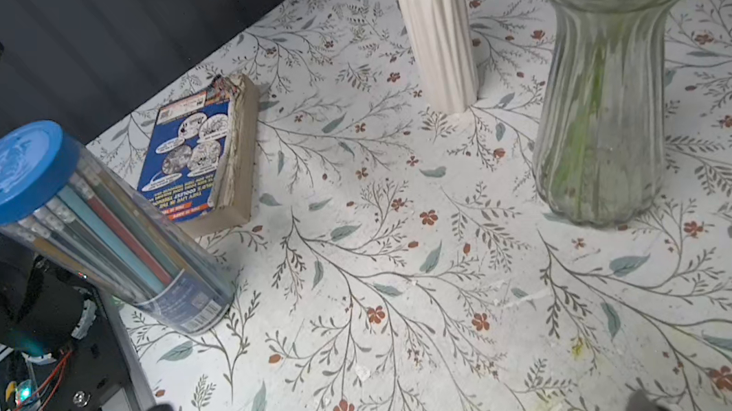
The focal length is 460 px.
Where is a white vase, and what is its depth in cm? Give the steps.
Pixel: (437, 36)
Endpoints: (405, 26), (468, 14)
Span in the image = √((468 - 405)² + (26 - 14)²) = 64 px
True span ≈ 5.7 cm
Distance = focal length · true span / span in the image = 460 · 5.7 / 64 = 41.0 cm
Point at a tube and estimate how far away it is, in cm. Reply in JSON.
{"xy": [108, 237], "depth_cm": 30.5}
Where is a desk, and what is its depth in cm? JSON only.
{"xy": [486, 337], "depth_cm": 35.8}
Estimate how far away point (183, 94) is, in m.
0.644
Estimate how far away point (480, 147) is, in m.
0.467
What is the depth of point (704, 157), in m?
0.399
